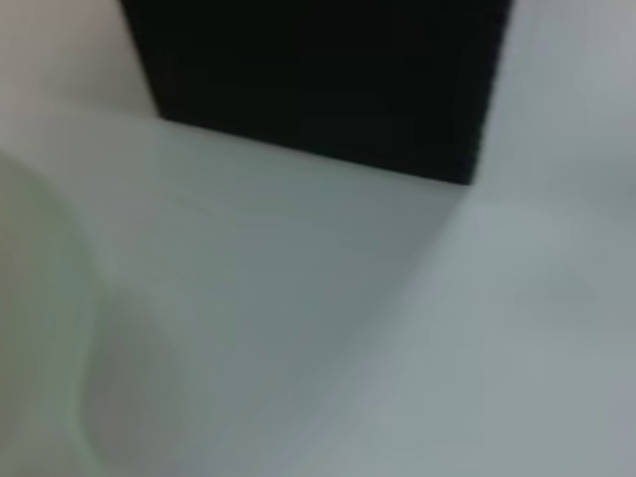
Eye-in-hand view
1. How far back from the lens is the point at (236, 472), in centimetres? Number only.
22.9
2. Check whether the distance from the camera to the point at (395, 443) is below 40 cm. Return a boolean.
true
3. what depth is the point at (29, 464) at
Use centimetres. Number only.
22.7
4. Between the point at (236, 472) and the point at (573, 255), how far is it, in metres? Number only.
0.080
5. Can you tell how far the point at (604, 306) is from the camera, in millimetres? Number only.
239
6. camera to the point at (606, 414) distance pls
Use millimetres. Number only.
230
